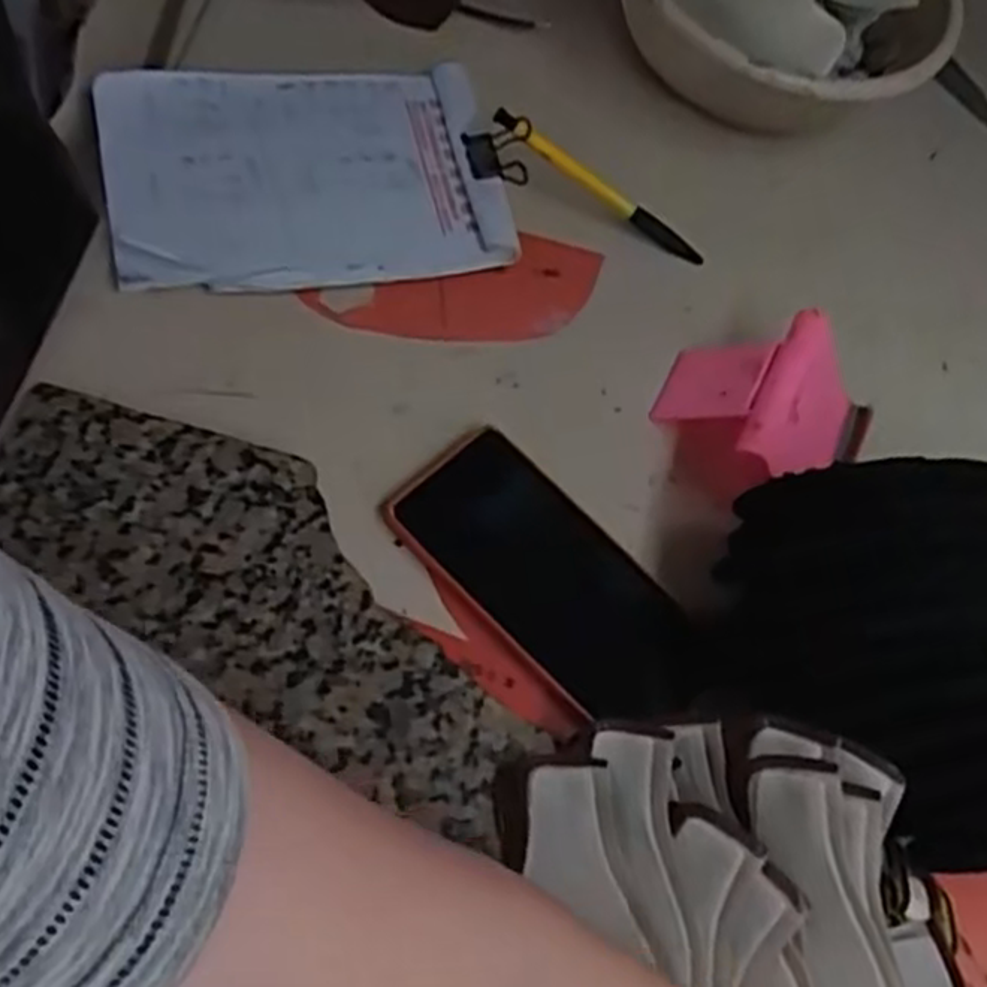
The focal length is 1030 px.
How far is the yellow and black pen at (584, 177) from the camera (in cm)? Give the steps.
Edge pixels: (480, 139), (703, 264)
Real span parallel to the image plane ≈ 14.3 cm
Apparent span = √((703 - 480)² + (264 - 139)²) = 256 px
Distance = focal length · real span / apparent span = 1030 · 14.3 / 256 = 57.5 cm
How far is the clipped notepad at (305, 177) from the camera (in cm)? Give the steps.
Edge pixels: (104, 194), (505, 185)
Real span parallel to the image plane ≈ 21.2 cm
Apparent span = √((505 - 104)² + (194 - 185)²) = 401 px
Distance = focal length · real span / apparent span = 1030 · 21.2 / 401 = 54.5 cm
